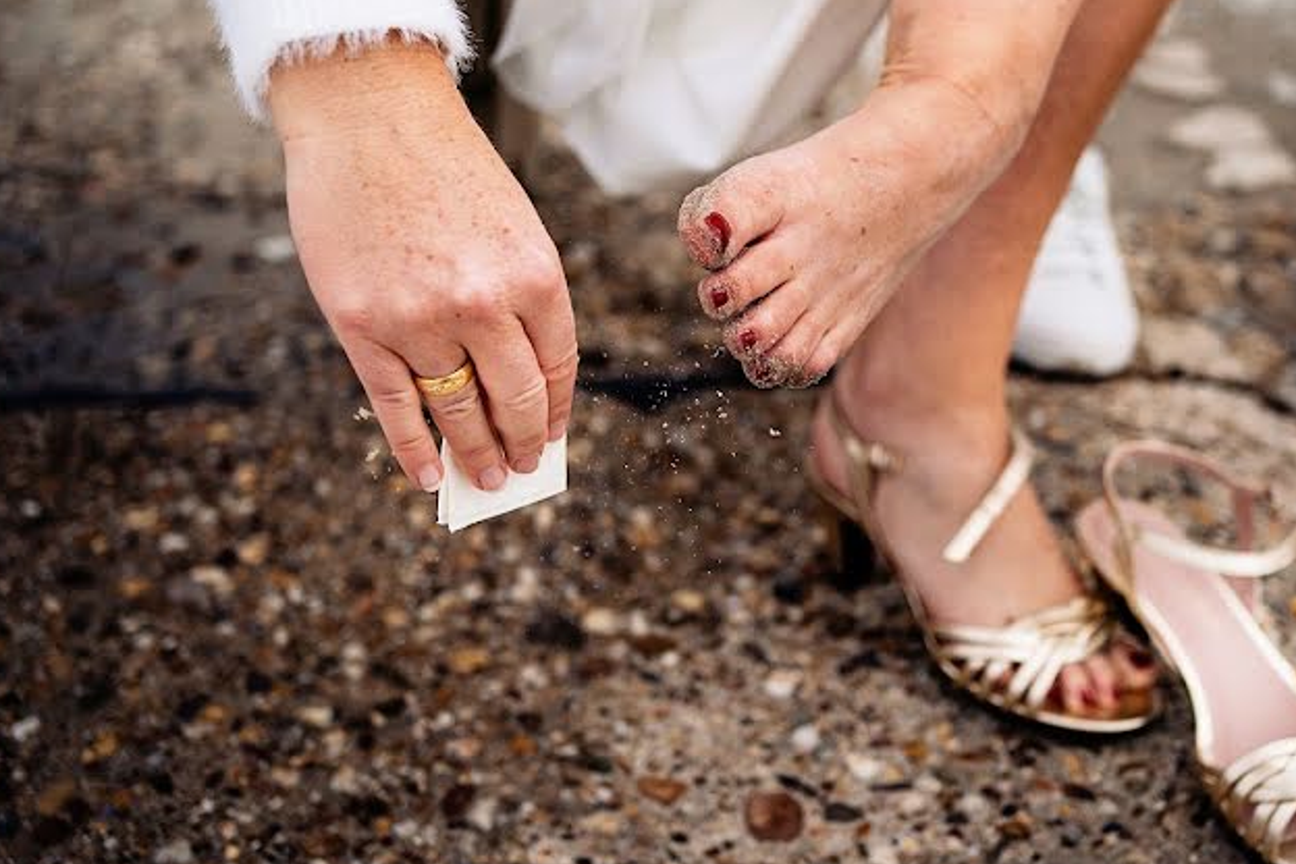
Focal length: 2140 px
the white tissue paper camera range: 85.2 centimetres
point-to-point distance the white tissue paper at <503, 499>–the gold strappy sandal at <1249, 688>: 37.1 centimetres
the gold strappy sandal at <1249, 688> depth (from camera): 99.2 centimetres
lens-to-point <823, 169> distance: 83.9 centimetres
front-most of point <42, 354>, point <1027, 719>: Point <1027, 719>
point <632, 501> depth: 113.4 centimetres
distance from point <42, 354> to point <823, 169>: 55.4 centimetres
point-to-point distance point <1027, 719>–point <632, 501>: 24.7 centimetres
